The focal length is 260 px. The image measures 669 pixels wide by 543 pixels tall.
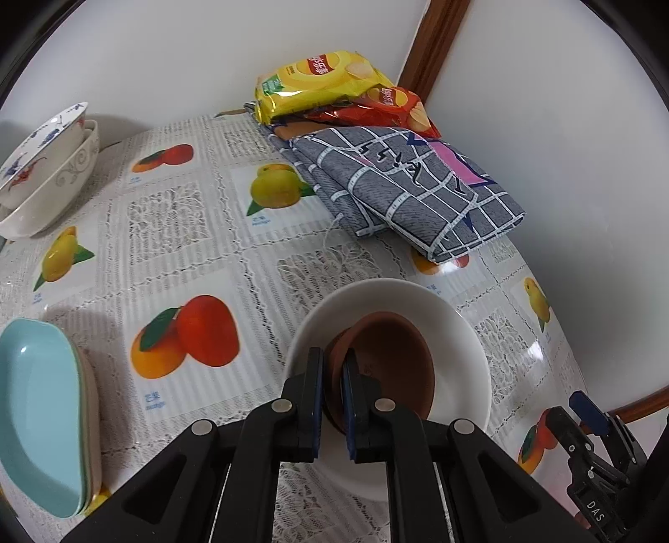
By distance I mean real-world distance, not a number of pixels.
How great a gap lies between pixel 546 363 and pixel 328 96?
422 millimetres

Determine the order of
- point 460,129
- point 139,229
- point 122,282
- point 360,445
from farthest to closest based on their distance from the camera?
1. point 460,129
2. point 139,229
3. point 122,282
4. point 360,445

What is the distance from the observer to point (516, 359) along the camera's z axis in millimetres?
205

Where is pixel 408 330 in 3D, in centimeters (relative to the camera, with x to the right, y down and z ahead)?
(4.1, 2.1, 12.9)

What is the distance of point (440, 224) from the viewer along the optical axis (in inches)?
7.04

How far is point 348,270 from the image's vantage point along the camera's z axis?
210 mm

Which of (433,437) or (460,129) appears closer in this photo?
(433,437)

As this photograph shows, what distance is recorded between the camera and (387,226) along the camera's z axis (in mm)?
229

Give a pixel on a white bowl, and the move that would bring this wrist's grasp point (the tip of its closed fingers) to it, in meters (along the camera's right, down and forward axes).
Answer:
(464, 334), offset (0.085, -0.007, 0.014)

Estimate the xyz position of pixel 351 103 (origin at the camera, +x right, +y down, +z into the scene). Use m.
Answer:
(0.031, -0.268, 0.296)

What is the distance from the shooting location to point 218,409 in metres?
0.14

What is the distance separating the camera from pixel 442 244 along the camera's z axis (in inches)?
8.74

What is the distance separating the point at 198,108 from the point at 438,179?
38.2 centimetres

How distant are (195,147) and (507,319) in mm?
421

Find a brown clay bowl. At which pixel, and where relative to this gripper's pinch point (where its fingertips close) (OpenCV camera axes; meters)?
(393, 364), offset (0.035, 0.005, 0.003)

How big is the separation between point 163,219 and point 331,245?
0.16m

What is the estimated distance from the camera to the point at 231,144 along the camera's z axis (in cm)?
27.2

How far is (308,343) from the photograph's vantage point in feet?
0.40

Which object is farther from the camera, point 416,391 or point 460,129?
point 460,129

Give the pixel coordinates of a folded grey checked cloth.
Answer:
(410, 188)
